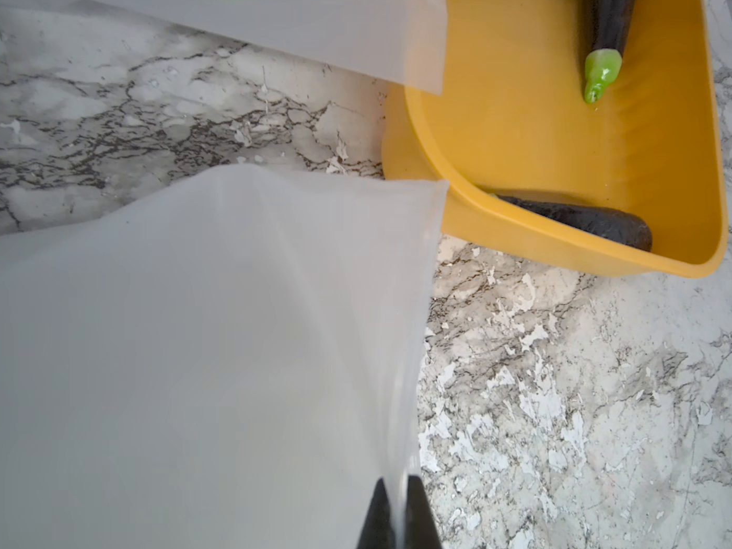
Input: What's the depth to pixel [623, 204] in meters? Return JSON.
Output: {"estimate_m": 0.289}
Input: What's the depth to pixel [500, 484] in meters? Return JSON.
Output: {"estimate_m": 0.213}
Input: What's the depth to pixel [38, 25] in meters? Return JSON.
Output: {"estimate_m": 0.177}
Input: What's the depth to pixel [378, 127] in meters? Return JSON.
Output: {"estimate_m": 0.229}
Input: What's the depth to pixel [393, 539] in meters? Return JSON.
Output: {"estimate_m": 0.072}
